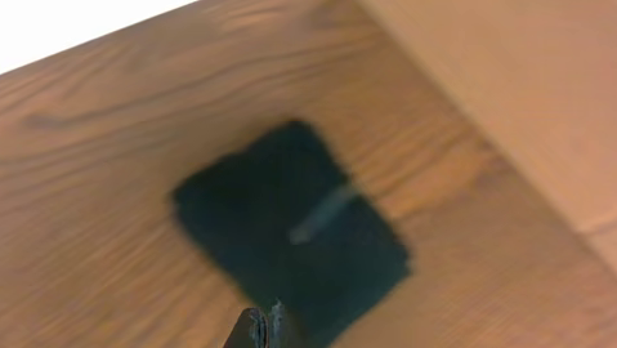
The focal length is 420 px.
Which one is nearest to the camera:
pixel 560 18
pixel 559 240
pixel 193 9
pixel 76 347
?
pixel 76 347

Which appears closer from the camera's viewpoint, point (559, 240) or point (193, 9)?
point (559, 240)

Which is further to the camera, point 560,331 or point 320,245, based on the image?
point 560,331

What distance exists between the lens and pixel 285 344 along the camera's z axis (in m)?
0.073

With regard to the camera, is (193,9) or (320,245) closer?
(320,245)

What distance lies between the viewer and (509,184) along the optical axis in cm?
42.5

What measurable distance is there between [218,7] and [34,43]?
201 millimetres

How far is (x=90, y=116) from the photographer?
1.290ft

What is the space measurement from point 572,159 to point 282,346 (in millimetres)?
391

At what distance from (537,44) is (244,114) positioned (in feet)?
0.864

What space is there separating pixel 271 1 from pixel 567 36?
304mm

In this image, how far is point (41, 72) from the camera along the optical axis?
40.8 cm

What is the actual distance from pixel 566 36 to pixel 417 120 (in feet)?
0.466

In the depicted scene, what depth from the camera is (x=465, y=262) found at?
1.249ft

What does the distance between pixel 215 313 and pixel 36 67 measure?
0.317 metres

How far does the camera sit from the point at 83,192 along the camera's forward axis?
0.357 meters

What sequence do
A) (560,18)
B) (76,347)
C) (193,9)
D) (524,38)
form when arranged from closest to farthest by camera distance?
(76,347), (560,18), (524,38), (193,9)

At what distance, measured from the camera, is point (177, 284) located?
333mm

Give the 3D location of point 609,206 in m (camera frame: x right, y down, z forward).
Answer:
(0.253, 0.028, 0.379)

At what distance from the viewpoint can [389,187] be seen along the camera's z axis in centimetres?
40.5

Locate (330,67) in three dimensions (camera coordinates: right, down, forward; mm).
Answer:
(22, -116, 464)

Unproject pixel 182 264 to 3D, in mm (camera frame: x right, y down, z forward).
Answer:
(-107, 77, 341)

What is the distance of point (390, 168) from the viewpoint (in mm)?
416
